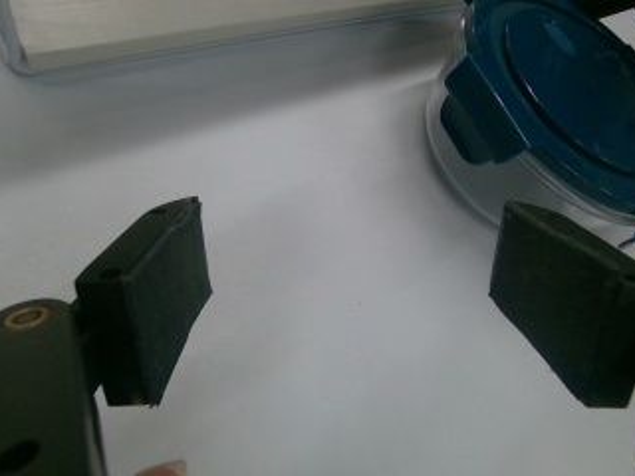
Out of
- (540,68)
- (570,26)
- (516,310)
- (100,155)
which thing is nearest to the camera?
(516,310)

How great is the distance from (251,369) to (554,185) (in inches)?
6.00

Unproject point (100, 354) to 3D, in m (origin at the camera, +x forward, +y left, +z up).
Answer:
(0.075, 0.038, -0.020)

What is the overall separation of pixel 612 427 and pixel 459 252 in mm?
116

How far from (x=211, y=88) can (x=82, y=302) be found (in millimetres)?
166

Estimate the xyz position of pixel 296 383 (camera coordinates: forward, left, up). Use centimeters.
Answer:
(16.6, 0.8, -5.6)

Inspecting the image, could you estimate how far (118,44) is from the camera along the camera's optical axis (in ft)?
0.623

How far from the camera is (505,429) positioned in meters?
0.191

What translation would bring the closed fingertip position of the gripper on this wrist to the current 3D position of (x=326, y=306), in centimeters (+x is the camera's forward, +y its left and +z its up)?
(7.2, 0.7, -2.2)

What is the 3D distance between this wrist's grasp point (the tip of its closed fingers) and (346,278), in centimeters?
8.2

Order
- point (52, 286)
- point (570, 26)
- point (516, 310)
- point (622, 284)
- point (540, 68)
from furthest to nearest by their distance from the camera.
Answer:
point (570, 26) > point (540, 68) > point (52, 286) > point (516, 310) > point (622, 284)

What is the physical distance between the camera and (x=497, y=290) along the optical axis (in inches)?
4.35

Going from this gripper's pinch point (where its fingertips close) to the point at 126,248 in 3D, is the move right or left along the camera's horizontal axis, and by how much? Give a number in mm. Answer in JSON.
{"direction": "left", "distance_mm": 47}

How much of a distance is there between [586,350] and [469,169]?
0.167 m

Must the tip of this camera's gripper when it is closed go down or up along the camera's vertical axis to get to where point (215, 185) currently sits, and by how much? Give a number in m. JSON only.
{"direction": "up", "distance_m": 0.031}

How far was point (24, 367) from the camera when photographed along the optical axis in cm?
5.9

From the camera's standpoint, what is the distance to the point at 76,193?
167 mm

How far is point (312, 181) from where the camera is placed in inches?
8.33

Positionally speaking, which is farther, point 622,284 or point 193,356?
point 193,356

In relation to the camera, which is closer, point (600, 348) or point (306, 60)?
point (600, 348)

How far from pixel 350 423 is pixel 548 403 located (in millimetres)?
107

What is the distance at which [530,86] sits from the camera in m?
0.193

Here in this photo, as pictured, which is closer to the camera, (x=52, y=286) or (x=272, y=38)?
(x=52, y=286)

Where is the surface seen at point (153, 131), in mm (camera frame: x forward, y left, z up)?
(191, 73, 47)

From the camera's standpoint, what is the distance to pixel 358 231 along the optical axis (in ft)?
0.685

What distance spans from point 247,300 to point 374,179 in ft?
0.320

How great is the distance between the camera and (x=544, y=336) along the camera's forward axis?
92 mm
